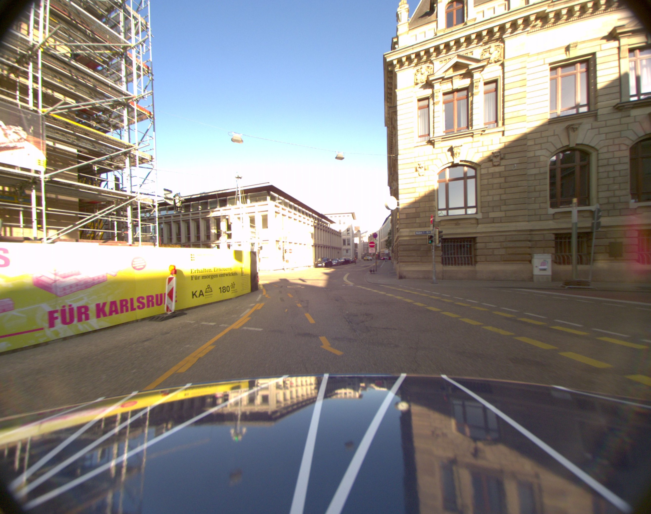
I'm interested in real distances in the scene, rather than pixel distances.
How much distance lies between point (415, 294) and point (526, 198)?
990cm

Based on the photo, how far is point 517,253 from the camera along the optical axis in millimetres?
13403

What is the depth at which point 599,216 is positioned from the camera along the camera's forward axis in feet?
34.9

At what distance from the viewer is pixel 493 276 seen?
45.2 ft

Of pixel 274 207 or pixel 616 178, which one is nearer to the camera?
pixel 616 178

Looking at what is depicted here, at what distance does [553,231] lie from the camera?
1297 cm

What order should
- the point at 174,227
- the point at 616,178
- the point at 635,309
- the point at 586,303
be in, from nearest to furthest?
the point at 635,309, the point at 586,303, the point at 616,178, the point at 174,227

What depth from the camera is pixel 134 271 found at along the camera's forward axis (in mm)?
6127

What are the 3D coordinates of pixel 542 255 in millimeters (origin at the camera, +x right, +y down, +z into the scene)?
(12120, -245, 12831)

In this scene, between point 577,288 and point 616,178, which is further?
point 616,178

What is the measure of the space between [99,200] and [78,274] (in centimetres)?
630

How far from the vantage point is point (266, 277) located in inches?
786

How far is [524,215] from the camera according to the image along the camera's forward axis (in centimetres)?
1327

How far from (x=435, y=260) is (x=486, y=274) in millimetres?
2943

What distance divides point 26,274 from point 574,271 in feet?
64.0

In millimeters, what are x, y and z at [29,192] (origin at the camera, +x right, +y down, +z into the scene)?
(-9284, -2090, 7138)

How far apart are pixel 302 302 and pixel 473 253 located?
12259 mm

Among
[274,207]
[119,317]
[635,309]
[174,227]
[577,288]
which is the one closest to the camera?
[119,317]

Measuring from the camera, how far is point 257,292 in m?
11.6

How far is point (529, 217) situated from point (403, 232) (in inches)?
274

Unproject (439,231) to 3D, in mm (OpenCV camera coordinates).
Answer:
(6631, -1649, 13448)

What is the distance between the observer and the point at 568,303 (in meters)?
7.70
